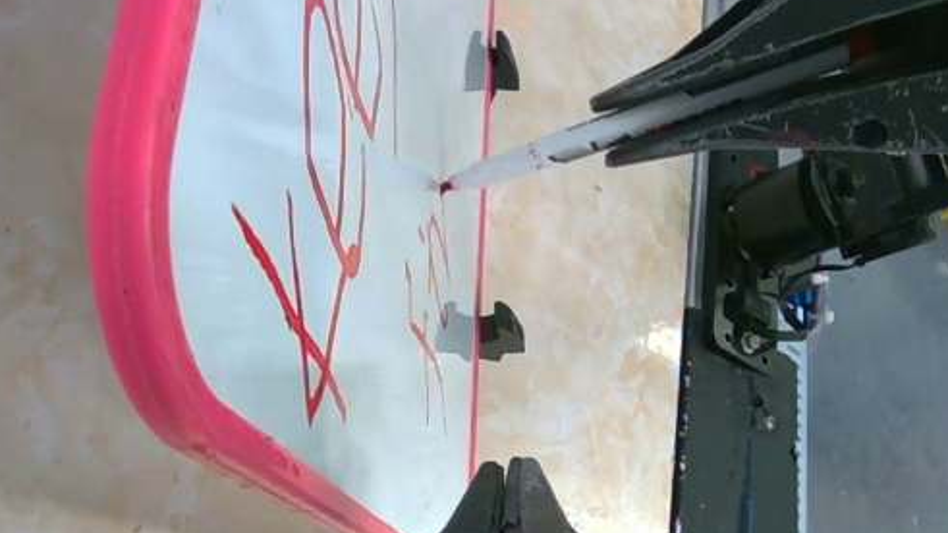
The marker located at (x=599, y=134) lies to the gripper's right.
The marker located at (x=599, y=134) lies ahead of the gripper tips, along the gripper axis, by 13 cm.
